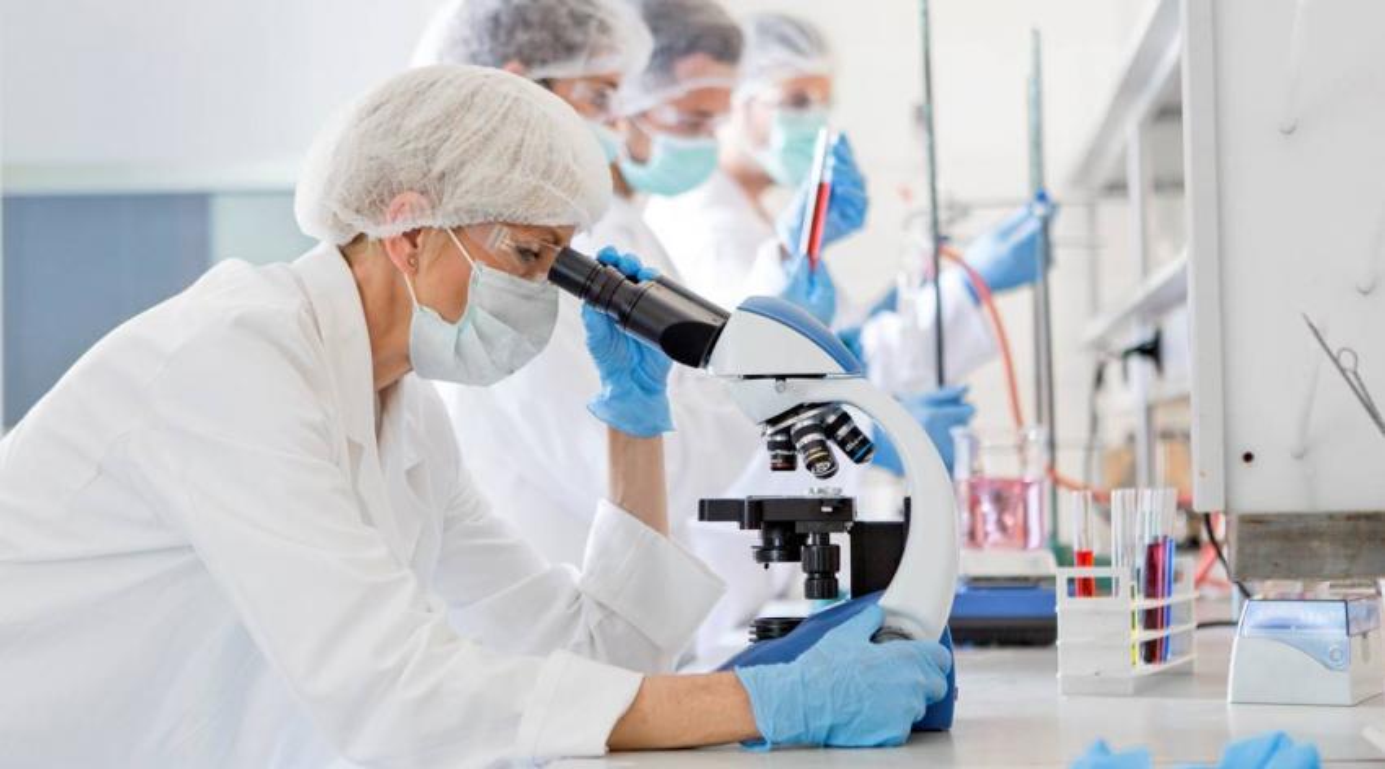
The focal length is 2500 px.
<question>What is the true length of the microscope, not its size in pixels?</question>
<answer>around 0.42 m</answer>
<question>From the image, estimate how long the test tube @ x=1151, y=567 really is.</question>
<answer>around 0.14 m</answer>
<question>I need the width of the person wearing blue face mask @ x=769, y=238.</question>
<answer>around 0.48 m</answer>
